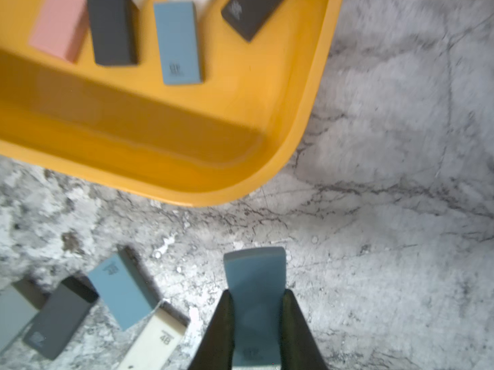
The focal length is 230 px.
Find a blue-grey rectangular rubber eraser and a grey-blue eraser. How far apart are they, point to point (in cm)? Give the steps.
Blue-grey rectangular rubber eraser: pixel (128, 295), depth ≈ 15.1 cm
Grey-blue eraser: pixel (18, 304), depth ≈ 14.9 cm
Gap in the image plane ≈ 7.1 cm
Depth gap = 15.1 - 14.9 = 0.2 cm
Straight-line distance = √(gap in the image plane² + depth gap²) = √(7.1² + 0.2²) = 7.1 cm
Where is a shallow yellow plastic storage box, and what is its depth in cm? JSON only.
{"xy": [186, 145], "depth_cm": 15.9}
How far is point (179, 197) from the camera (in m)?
0.10
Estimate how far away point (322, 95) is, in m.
0.16
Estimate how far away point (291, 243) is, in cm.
16.3
